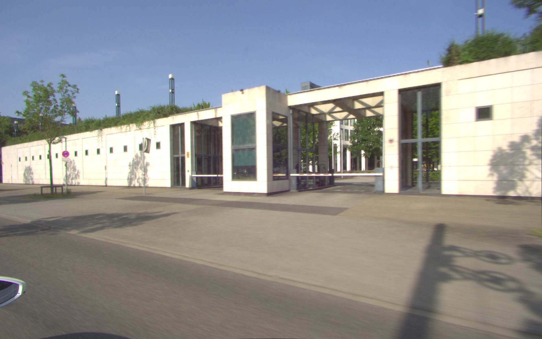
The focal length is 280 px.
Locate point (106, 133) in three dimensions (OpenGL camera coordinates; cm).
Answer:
(-1635, 388, -2739)

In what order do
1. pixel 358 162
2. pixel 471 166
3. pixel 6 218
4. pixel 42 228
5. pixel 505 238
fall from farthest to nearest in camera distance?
1. pixel 358 162
2. pixel 471 166
3. pixel 6 218
4. pixel 42 228
5. pixel 505 238

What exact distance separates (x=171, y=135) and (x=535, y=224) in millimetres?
21648

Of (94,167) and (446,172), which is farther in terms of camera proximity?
(94,167)

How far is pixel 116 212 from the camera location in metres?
10.6

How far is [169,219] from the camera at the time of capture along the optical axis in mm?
8858

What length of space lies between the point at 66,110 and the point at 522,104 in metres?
25.5

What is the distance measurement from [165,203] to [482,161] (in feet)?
45.4

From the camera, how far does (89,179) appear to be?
96.2 ft

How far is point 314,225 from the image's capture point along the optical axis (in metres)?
7.65

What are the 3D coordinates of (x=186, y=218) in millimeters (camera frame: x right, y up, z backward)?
(-2811, -1380, -9168)

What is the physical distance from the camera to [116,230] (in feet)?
24.7

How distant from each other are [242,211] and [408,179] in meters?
13.2

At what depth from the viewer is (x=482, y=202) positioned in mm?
10886

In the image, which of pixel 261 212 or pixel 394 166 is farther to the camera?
pixel 394 166

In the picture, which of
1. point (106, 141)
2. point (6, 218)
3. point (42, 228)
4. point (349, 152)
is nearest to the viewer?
point (42, 228)

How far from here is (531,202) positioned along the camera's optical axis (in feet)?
34.6

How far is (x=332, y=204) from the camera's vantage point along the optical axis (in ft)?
37.0

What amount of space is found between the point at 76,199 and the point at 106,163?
13.5 meters

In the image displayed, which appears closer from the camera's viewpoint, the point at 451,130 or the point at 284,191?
the point at 451,130

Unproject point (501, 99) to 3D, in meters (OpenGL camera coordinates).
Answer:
(9.35, 2.94, -11.26)

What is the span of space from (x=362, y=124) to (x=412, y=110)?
128ft

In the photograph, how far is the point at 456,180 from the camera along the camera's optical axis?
12092 millimetres
